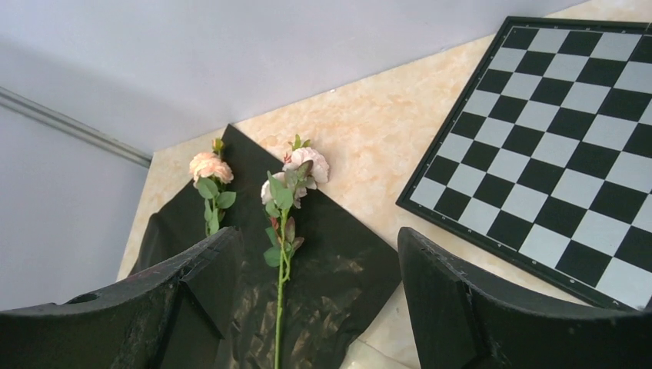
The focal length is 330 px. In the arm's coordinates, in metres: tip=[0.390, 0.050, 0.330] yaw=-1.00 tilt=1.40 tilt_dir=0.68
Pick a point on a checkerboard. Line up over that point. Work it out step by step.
Checkerboard: pixel (553, 131)
Going straight down, the gripper lands at: (461, 314)
Offset right in the image ≈ 0.144 m
Offset up in the image ≈ 0.189 m
Image right, in the arm's axes = (cos(yaw), sin(yaw)) = (cos(-1.00), sin(-1.00)) = (0.540, -0.841)
Image up, in the arm's axes = (-sin(yaw), cos(yaw)) = (0.841, 0.540)
Move = offset right × image right + offset up × image up = 0.144 × (0.540, -0.841) + 0.189 × (0.841, 0.540) = (0.237, -0.019) m
Goal = tip + move = (0.390, 0.050) + (0.237, -0.019) = (0.627, 0.031) m
Distance to move = √(0.237² + (-0.019)²) = 0.238 m
Lined up before the move (within 0.02 m)? 0.238 ≥ 0.02, so no
